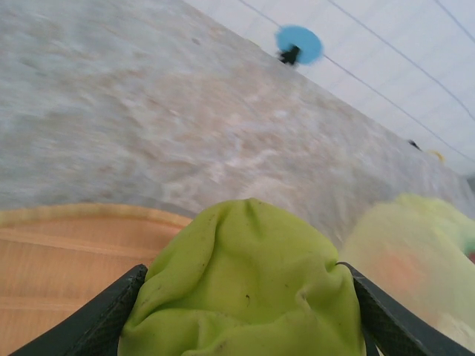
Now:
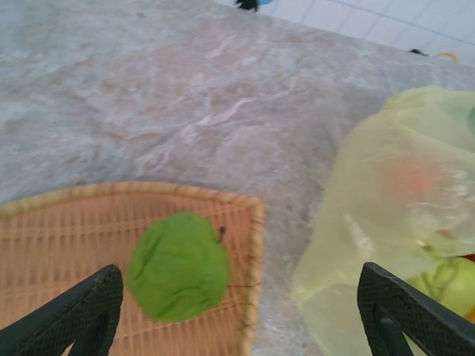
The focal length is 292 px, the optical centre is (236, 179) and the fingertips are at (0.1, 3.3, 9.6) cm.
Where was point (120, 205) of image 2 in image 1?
[144, 231]
